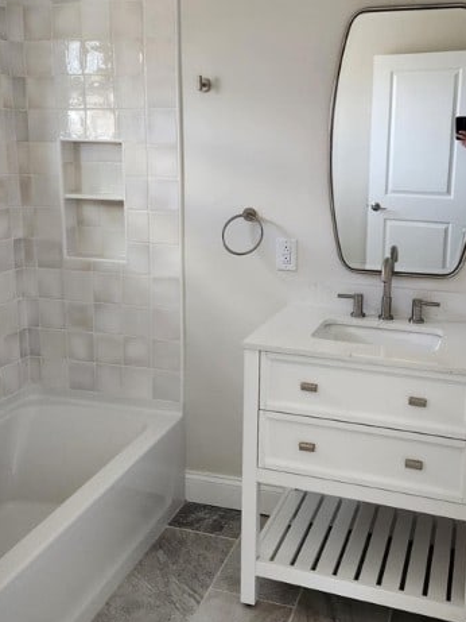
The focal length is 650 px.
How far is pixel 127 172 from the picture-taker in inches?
102

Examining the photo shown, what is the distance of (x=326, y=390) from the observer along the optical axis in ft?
6.41

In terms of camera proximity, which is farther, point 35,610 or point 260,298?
point 260,298

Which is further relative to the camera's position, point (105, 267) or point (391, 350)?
point (105, 267)

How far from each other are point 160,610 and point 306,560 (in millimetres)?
497

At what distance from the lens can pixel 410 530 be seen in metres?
2.31

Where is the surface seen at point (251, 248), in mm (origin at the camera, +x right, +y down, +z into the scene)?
(71, -241, 2482)

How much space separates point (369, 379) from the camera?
74.6 inches

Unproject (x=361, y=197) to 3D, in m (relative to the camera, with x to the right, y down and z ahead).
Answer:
(0.46, -0.40, 2.27)

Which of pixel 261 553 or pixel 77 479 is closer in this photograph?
pixel 261 553

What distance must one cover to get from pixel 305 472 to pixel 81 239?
143cm

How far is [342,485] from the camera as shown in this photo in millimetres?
1993

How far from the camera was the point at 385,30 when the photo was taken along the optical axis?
83.3 inches

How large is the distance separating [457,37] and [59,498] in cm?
232

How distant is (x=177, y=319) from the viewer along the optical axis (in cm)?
266

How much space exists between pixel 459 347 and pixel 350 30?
1130 millimetres

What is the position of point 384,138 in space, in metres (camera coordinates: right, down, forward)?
(0.53, -0.60, 2.19)

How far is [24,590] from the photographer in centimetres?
183

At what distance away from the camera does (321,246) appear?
7.81 feet

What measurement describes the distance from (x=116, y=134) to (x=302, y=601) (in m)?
1.83

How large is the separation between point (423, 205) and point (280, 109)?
63 cm
